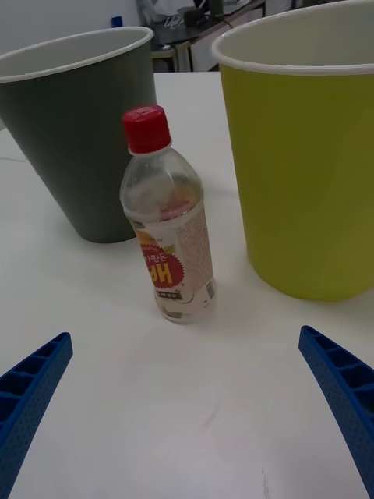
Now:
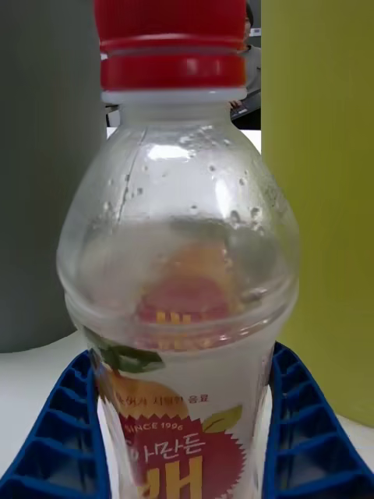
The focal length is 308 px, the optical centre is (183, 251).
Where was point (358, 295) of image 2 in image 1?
[262, 216]
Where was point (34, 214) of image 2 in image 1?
[116, 167]
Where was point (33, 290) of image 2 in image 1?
[116, 208]
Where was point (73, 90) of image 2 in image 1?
[135, 98]
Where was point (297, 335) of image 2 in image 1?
[250, 240]
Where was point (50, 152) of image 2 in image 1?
[123, 134]
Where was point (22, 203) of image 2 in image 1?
[111, 161]
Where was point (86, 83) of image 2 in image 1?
[142, 91]
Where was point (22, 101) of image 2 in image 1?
[110, 112]
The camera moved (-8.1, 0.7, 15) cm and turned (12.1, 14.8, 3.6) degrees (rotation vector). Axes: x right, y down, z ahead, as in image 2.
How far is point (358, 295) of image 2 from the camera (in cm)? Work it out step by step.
In image 1: (262, 216)
Lens distortion: small
With the camera's turn undone = (262, 216) rotated by (-12.1, -14.8, -3.6) degrees = (180, 279)
Shift in x = 180 − 358 = -178 px
Pixels from centre = 180 − 183 = -3 px
Depth = (focal length × move right − pixels from centre × move ahead) ÷ shift = (308 × (-8.1) − (-3) × 15) ÷ (-178) = (-2494.8 − (-45)) ÷ (-178) = -2449.8 ÷ (-178) = 13.8 cm
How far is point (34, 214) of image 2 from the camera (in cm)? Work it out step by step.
In image 1: (116, 167)
Lens distortion: small
With the camera's turn undone = (116, 167) rotated by (-12.1, -14.8, -3.6) degrees = (26, 237)
Shift in y = 237 − 214 = 23 px
Pixels from centre = 237 − 251 = -14 px
Depth = (focal length × move down − pixels from centre × move ahead) ÷ shift = (308 × 0.7 − (-14) × 15) ÷ 23 = (215.6 − (-210)) ÷ 23 = 425.6 ÷ 23 = 18.5 cm
